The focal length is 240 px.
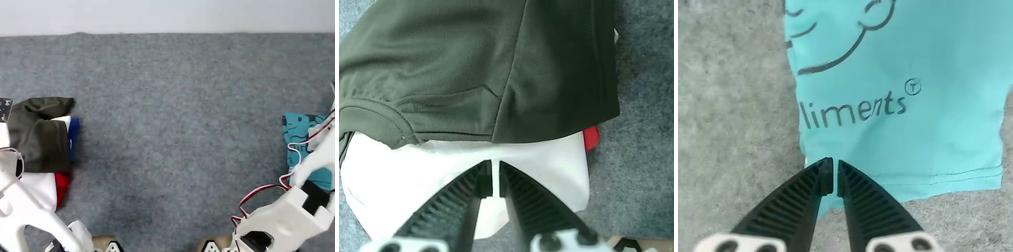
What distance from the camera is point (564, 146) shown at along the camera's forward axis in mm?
173

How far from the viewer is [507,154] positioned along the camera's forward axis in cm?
16.0

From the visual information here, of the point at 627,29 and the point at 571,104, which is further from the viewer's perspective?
the point at 627,29

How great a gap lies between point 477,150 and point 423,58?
72 mm

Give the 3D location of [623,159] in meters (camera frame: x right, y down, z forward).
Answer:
(0.108, 0.030, 0.219)

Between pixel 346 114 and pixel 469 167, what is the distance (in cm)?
11.2

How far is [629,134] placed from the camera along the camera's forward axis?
0.215 meters

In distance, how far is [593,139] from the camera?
0.622 feet

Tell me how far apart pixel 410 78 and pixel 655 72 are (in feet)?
0.651

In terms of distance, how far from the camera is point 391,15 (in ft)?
0.522

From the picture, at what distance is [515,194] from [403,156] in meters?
0.093

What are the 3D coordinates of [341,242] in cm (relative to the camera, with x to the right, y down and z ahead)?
(-21.8, 15.4, 31.1)

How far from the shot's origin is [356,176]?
0.613ft

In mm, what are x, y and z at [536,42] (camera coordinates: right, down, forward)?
(19, -51, 146)

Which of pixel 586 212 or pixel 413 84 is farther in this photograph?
pixel 586 212

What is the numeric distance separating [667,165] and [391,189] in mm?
229

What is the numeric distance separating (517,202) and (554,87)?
0.270ft

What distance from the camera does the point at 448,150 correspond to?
154mm

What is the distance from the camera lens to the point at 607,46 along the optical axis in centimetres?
16.6

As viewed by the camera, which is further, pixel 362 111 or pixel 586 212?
pixel 586 212

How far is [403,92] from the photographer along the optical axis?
0.161 meters

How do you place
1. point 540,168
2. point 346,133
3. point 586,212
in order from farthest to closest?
point 586,212
point 346,133
point 540,168

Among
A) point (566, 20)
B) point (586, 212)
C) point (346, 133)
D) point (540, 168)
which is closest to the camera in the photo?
point (566, 20)
